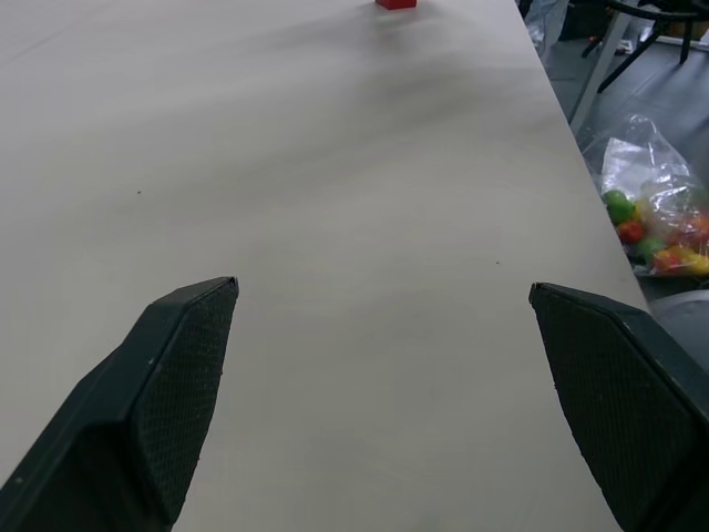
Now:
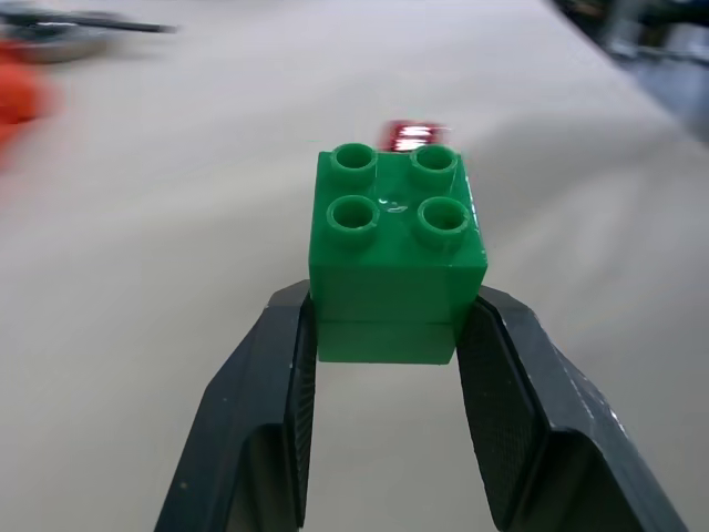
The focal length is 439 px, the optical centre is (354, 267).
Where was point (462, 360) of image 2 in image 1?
on the gripper
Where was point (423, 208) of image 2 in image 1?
moved
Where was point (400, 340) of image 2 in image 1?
moved
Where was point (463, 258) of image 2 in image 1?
moved
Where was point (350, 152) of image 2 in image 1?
moved
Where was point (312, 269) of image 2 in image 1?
moved
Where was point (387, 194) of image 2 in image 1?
moved
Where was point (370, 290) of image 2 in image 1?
moved
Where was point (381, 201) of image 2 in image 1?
moved
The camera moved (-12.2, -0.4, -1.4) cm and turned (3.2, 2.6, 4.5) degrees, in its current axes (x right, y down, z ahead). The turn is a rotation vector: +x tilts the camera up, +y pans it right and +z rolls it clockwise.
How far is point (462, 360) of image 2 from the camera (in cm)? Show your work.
In image 1: it moves with the camera, so can't triangulate
Depth: about 9.4 cm
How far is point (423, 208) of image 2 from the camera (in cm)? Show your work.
In image 1: it moved, so can't triangulate
Depth: about 8.3 cm
